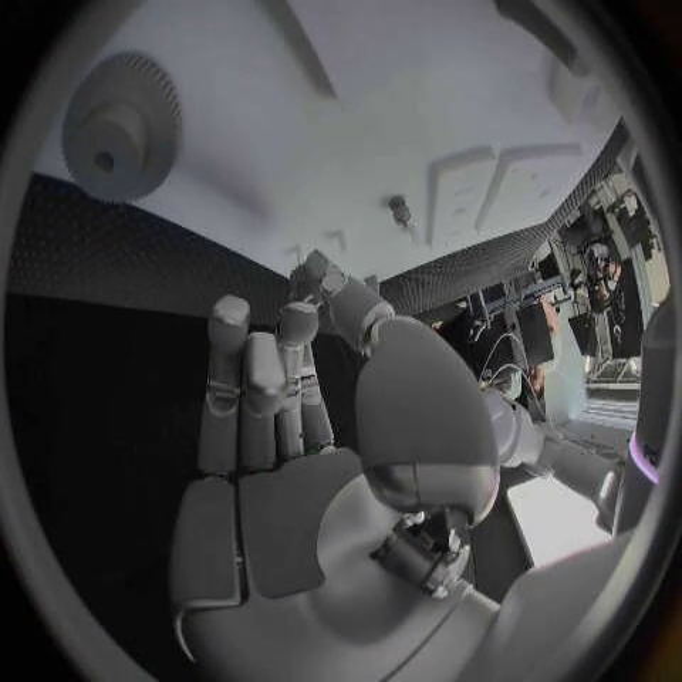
Question: depth of the surface at (284,192)
A rough figure will do. Don't use digits.
Answer: One hundred five millimetres

Question: From this vantage point, how far off is the surface at (330,192)? A rough figure will do. Don't use digits.
Answer: One hundred sixteen millimetres

Question: Am I right that the surface at (397,250) is closer to the camera than the surface at (503,317), or not?
Answer: Yes

Question: How far away from the viewer does the surface at (262,171) sit? A rough figure will do. Don't use digits.
Answer: Eighty-seven millimetres

Question: How much distance separates the camera from the surface at (336,151)? A rough figure will do. Don't use digits.
Answer: Eighty-eight millimetres

Question: how far away is the surface at (340,252) from the camera in this shot
A rough figure will do. Don't use digits.
Answer: One hundred ninety-one millimetres

Question: How much distance lies between the surface at (503,317) and the surface at (397,250), point to point? A rough figure will do. Don't use digits.
Answer: One thousand three hundred fifty-four millimetres

